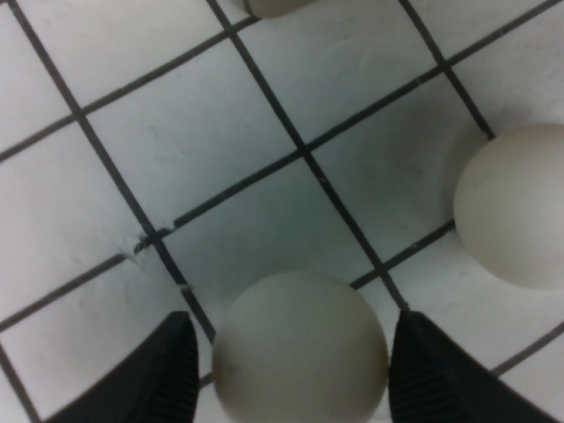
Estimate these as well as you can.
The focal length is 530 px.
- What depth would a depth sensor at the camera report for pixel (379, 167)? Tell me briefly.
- Somewhere near 14.7 cm.
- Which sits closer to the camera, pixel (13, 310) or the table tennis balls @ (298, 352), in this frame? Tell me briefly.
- It's the table tennis balls @ (298, 352).
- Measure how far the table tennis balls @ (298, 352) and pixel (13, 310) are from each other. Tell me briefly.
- Around 7.7 cm.
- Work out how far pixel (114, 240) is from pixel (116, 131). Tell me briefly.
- About 2.9 cm, straight-line.
